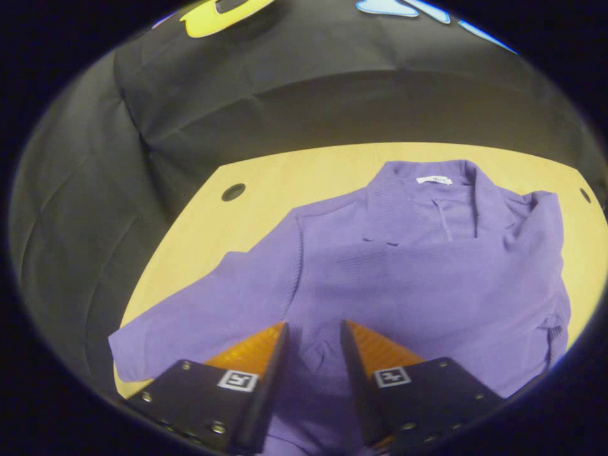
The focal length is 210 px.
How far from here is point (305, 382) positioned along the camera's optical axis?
0.374 ft

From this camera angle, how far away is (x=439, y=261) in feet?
0.544

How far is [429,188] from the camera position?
0.786 ft

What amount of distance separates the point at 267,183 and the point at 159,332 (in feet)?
1.109

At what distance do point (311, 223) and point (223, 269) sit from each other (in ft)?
0.428

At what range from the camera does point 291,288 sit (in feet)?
0.630

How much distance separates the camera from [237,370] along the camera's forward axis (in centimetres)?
7.0

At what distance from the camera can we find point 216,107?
1.290 feet

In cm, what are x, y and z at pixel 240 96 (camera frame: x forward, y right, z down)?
(35.9, -14.8, -34.2)

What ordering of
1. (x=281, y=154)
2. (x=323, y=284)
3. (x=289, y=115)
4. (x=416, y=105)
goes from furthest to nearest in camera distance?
(x=281, y=154)
(x=289, y=115)
(x=416, y=105)
(x=323, y=284)

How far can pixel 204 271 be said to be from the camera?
259 mm

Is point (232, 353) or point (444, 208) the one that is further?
point (444, 208)

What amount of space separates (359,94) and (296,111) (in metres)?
0.140

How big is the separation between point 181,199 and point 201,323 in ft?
2.464

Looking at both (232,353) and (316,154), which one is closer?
(232,353)

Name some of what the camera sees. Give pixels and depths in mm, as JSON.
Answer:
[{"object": "garment", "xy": [412, 266], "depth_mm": 173}, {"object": "table", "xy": [285, 177], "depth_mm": 377}]

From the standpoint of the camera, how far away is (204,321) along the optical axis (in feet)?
0.612

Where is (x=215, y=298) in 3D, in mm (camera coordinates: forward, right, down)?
(208, -104, 92)
